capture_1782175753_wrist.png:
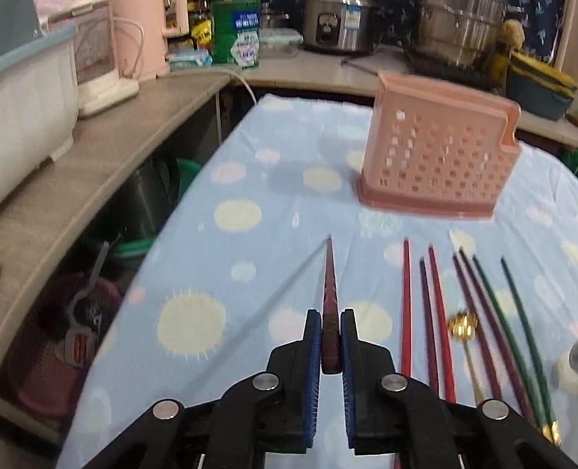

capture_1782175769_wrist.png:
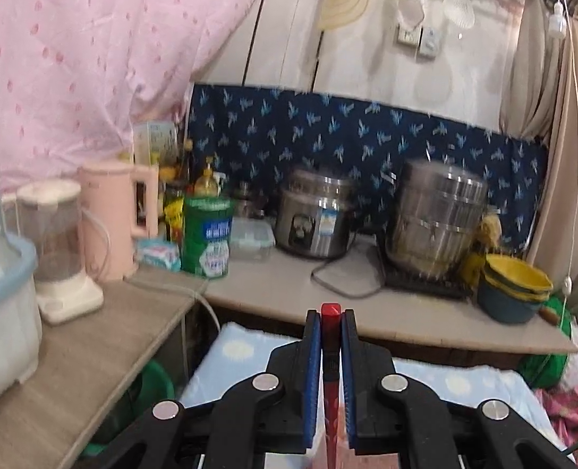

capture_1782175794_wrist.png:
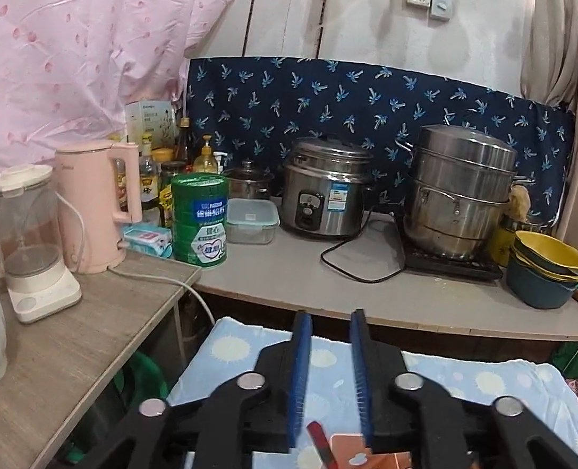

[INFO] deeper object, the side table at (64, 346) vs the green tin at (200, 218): the green tin
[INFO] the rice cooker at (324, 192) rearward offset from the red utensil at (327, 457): 67 centimeters
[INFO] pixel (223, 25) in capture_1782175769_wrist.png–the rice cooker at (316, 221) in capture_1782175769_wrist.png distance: 84 centimeters
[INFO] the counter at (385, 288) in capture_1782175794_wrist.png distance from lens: 69 centimeters
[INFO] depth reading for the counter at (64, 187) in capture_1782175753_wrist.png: 32 centimeters
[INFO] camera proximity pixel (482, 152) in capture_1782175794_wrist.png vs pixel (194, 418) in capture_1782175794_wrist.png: pixel (194, 418) in capture_1782175794_wrist.png
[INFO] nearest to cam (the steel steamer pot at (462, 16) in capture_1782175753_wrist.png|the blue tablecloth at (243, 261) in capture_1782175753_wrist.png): the blue tablecloth
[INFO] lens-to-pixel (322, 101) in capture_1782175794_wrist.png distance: 102 centimeters
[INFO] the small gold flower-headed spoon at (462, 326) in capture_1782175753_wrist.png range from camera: 25 centimeters
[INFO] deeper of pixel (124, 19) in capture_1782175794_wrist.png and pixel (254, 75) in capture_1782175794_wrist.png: pixel (254, 75) in capture_1782175794_wrist.png
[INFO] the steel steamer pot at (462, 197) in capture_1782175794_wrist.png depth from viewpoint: 68 centimeters
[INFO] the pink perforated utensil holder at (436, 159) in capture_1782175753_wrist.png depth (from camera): 31 centimeters
